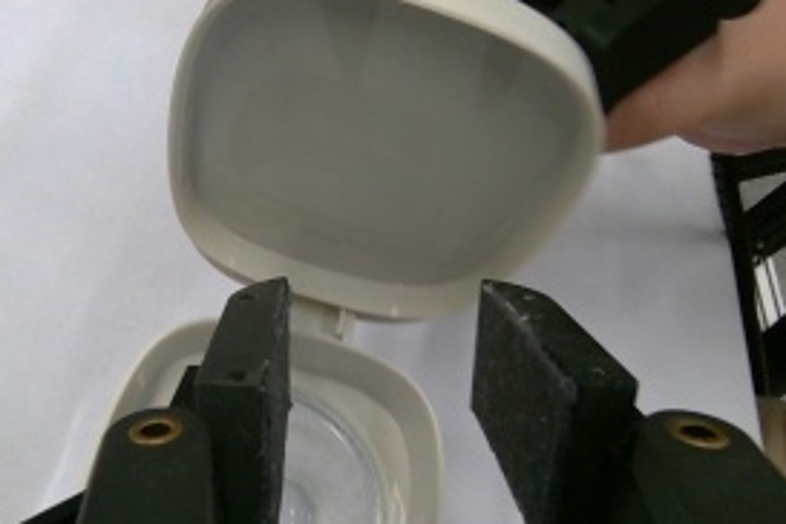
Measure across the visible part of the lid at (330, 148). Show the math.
Actual size: about 7.8 cm
Edges: (171, 148), (600, 148)
Size in the image = 600 - 171 = 429 px
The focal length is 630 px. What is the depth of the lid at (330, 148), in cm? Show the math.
Depth = focal length * actual size / size in the image = 630 * 7.8 / 429 = 11.5 cm
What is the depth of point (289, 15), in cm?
10.0
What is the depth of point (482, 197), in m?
0.12
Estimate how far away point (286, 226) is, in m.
0.14
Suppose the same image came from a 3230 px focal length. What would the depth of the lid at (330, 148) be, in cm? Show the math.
Depth = focal length * actual size / size in the image = 3230 * 7.8 / 429 = 58.7 cm
